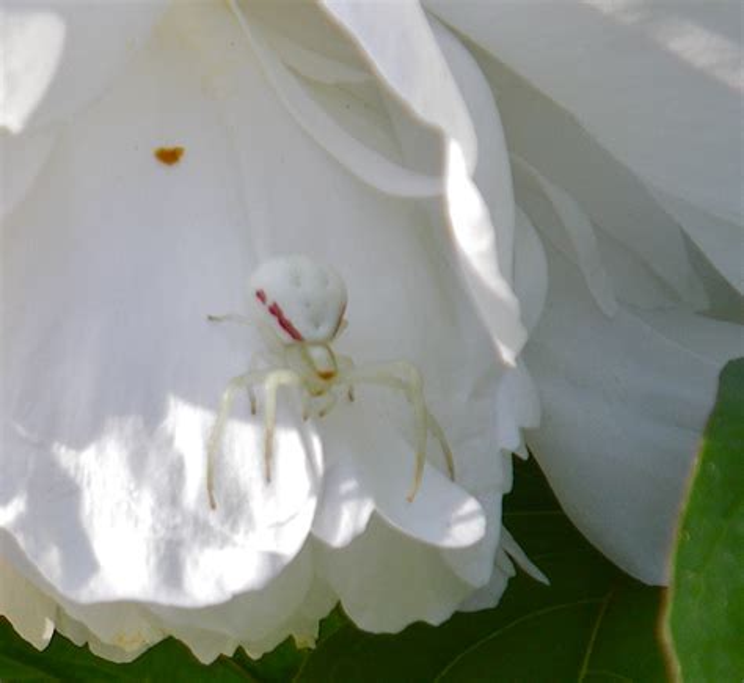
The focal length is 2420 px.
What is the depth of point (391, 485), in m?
0.15
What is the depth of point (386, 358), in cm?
15.5
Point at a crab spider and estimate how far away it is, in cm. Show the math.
Location: (311, 360)
Opposite edges: (251, 291), (452, 476)
Apparent span = √((452 - 251)² + (476 - 291)²) = 273 px
Real span ≈ 1.7 cm
Depth = focal length × real span / apparent span = 2420 × 1.7 / 273 = 15.1 cm
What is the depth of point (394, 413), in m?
0.16
